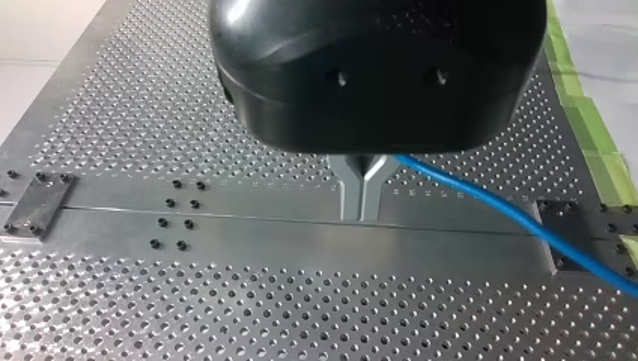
[INFO] the spot at <444, 196> depth: 57.1cm.
[INFO] camera depth of the spot at <498, 273>: 50.3cm.
[INFO] the spot at <191, 164> or the spot at <194, 298> in front: The spot at <194, 298>.
[INFO] range to the spot at <100, 230>: 53.1cm.
[INFO] lens-to-spot at <450, 233> distance: 53.6cm.
